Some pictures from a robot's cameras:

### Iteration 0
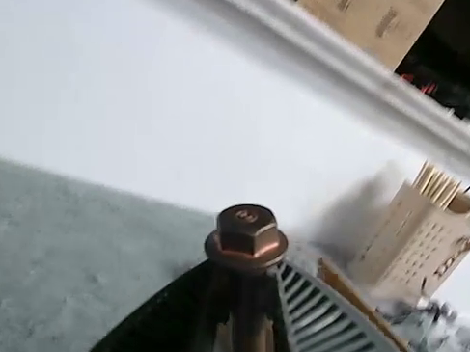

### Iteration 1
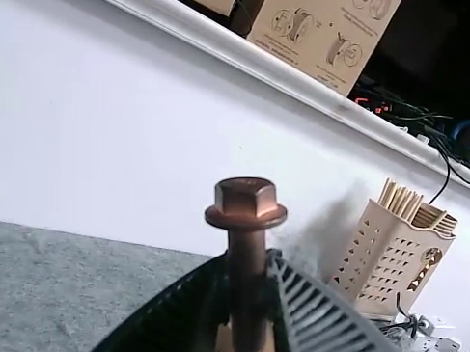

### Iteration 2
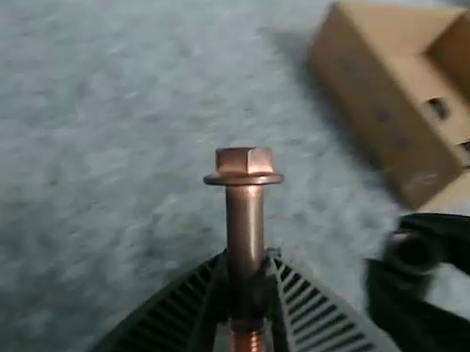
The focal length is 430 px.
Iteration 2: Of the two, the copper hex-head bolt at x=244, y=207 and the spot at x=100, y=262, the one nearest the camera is the copper hex-head bolt at x=244, y=207.
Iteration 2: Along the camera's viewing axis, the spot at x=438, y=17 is 14 in out.
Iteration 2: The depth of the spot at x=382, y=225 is 10 in.
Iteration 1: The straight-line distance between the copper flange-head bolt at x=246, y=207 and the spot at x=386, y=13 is 23 in.
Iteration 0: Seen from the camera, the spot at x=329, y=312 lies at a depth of 4 in.
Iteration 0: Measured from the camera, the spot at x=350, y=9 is 21 in away.
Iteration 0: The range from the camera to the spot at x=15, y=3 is 15 in.
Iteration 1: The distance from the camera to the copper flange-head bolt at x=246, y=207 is 4 in.
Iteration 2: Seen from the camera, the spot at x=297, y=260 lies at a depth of 9 in.
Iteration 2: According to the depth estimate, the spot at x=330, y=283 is 9 in from the camera.
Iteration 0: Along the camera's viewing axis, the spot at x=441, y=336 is 22 in out.
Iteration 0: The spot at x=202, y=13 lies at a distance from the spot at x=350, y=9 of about 8 in.
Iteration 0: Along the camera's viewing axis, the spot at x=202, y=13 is 18 in out.
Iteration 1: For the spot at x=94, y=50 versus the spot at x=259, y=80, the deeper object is the spot at x=259, y=80.
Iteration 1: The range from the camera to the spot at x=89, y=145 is 18 in.
